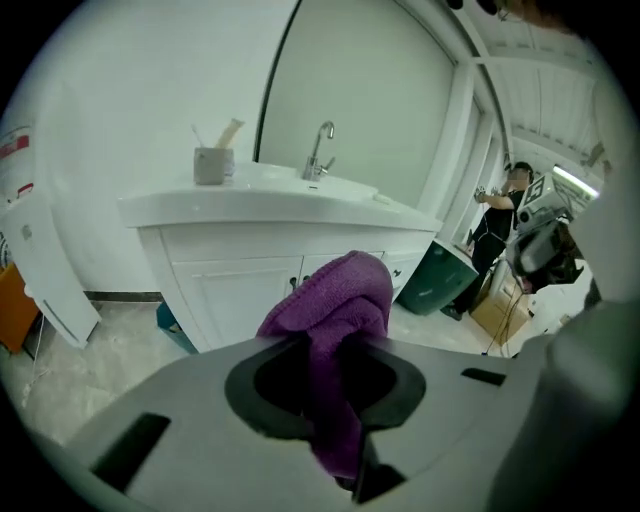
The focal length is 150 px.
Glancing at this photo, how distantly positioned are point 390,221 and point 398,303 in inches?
42.20

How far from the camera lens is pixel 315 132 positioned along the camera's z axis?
71.4 centimetres

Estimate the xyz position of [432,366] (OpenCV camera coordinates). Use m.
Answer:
(0.045, 0.045, 0.044)

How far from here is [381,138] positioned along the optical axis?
0.874 m

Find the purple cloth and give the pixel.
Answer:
[335,300]

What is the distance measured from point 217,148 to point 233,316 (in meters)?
0.440

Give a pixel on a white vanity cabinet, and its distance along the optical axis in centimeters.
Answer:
(250, 289), 33.7 centimeters

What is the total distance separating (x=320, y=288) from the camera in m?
0.086

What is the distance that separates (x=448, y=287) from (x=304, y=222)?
105.7 cm

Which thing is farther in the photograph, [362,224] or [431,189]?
[431,189]

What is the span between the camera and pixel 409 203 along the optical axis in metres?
1.360

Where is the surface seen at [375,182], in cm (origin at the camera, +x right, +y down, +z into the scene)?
(41.9, -55.5, 106.2)

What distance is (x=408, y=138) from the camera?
94.6cm

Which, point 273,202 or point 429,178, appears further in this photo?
point 429,178

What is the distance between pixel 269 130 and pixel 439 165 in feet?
5.032

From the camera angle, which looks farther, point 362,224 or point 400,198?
point 400,198

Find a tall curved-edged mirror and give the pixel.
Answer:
[360,91]

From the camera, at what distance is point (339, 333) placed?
0.083 metres

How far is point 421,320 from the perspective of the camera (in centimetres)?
109.0

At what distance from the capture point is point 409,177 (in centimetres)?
117.4

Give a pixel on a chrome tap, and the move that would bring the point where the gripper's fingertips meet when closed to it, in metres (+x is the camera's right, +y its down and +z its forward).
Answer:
(312,168), offset (-0.047, -0.445, 0.521)

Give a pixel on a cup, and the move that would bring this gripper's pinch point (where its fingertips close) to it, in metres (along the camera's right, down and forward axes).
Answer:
(212, 164), offset (-0.279, -0.278, 0.185)
